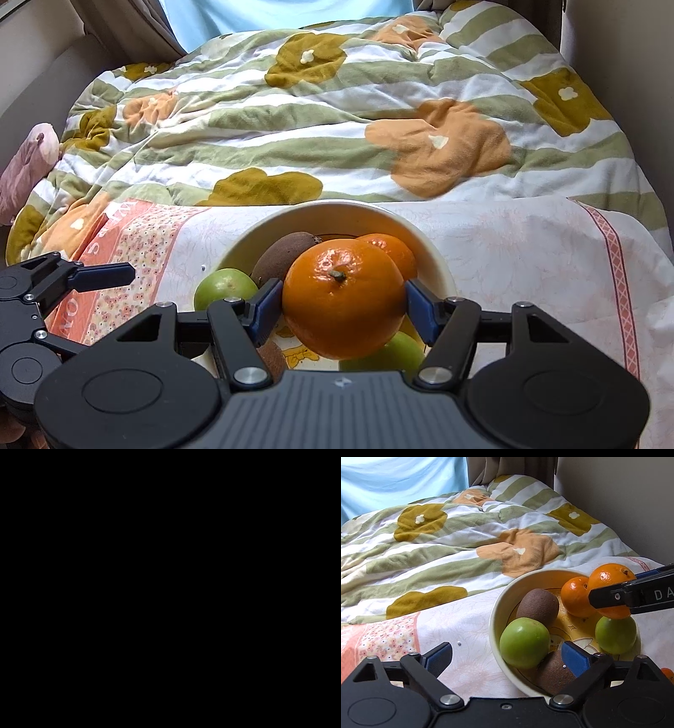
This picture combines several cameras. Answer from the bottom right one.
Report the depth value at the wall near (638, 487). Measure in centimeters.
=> Roughly 64.9 cm
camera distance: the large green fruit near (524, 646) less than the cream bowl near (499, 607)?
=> Yes
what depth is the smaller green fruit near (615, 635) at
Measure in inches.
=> Roughly 7.6 in
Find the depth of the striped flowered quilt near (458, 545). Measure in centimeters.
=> Roughly 66.9 cm
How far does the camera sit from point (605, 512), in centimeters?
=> Roughly 91.8 cm
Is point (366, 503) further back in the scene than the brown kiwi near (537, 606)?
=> Yes
